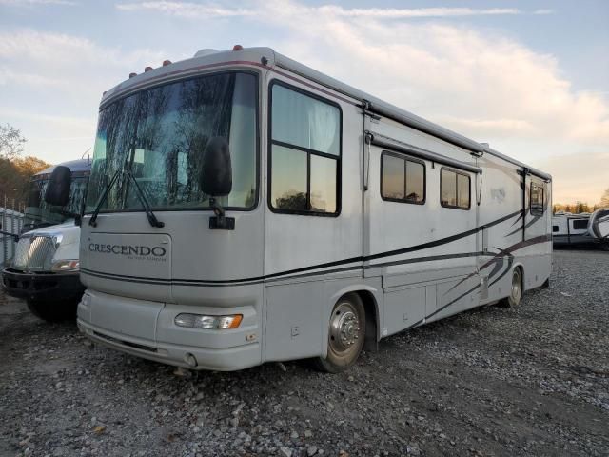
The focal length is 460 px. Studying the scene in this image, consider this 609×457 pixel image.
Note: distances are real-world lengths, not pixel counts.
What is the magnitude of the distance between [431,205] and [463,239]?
4.11ft

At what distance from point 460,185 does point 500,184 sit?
1973mm

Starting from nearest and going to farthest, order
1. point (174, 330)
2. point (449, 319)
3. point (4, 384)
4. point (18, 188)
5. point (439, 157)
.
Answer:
point (174, 330)
point (4, 384)
point (439, 157)
point (449, 319)
point (18, 188)

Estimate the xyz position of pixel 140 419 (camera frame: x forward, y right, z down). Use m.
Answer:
(3.82, -1.37, 1.59)

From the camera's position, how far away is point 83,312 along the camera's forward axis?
15.1 ft

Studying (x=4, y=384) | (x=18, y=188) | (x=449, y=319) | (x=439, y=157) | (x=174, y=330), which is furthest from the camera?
(x=18, y=188)

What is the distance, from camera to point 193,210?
146 inches

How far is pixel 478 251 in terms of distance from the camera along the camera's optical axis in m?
7.55

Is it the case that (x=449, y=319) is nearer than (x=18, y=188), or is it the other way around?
(x=449, y=319)

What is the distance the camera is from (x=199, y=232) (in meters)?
3.63

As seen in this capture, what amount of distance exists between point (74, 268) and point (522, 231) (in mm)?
8295

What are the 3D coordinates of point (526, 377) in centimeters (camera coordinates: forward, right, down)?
(510, 247, 166)

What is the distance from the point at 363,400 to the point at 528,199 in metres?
7.32

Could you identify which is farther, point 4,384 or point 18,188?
point 18,188

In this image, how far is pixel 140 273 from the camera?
13.1 feet

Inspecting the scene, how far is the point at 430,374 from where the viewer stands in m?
5.07

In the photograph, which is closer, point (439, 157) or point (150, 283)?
point (150, 283)

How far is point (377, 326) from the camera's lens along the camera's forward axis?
515 cm

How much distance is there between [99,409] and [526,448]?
3.54m

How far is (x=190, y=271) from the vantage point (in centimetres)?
368

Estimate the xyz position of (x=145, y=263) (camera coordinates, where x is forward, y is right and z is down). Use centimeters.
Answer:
(396, -138, 30)

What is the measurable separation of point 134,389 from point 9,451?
1.18m

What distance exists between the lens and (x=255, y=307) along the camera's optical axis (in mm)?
3803
